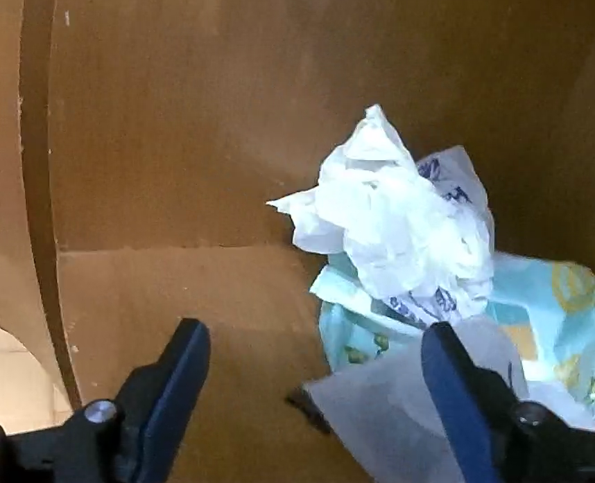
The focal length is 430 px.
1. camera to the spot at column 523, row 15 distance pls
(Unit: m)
approximately 0.23 meters
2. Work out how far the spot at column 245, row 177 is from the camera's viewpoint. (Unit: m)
approximately 0.23 meters
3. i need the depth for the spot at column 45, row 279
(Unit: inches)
approximately 9 inches
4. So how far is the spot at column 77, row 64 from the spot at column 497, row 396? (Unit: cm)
approximately 20 centimeters
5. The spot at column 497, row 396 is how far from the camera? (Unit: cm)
approximately 8 centimeters
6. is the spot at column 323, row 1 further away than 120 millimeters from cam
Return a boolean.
true
